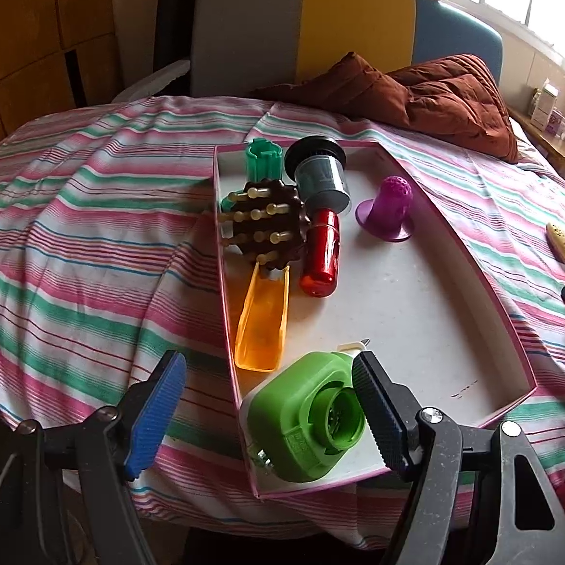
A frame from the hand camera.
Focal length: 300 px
In top-left-origin pixel coordinates, would checking whether the y of the purple cone is below the y of the green round housing numerically return true?
yes
Which side of the purple cone, right or left in the image, would need padding to protect it from a sideways knock against the orange chute?
left
To stretch a string straight from the camera to one object, which needs the longer string, the green round housing or the orange chute?
the orange chute
If the orange chute should be pushed away from the purple cone, do the fingers go on its right or left side in the camera image?
right
To get the purple cone sharp after focusing on the green round housing, would the focus have to move closer in?
no
